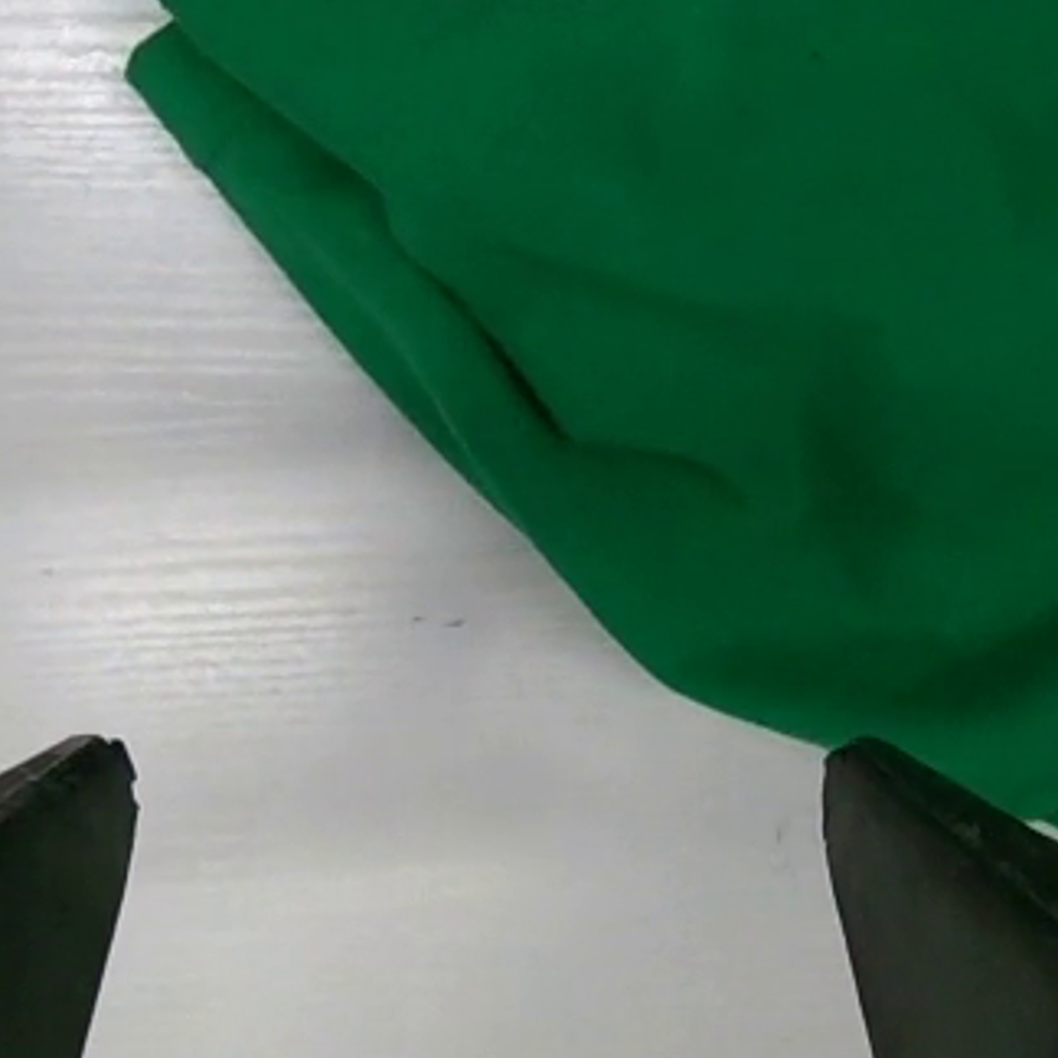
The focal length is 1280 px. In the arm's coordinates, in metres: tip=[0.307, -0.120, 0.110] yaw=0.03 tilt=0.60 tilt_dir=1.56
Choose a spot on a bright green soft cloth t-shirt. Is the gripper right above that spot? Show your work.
Bright green soft cloth t-shirt: at (971, 259)
Where the gripper would land: (485, 556)
Error right in the image: about 0.084 m
Error up in the image: about 0.054 m
Image right, in the arm's axes = (cos(yaw), sin(yaw)) = (cos(0.03), sin(0.03)) = (1.000, 0.030)
Image up, in the arm's axes = (-sin(yaw), cos(yaw)) = (-0.030, 1.000)
Move = error right * image right + error up * image up = 0.084 * (1.000, 0.030) + 0.054 * (-0.030, 1.000) = (0.082, 0.057) m
New position = tip + move = (0.307, -0.120) + (0.082, 0.057) = (0.389, -0.063) m
Distance to move = sqrt(0.082^2 + 0.057^2) = 0.100 m
Lined up (within 0.02 m)? 0.100 >= 0.02, so no
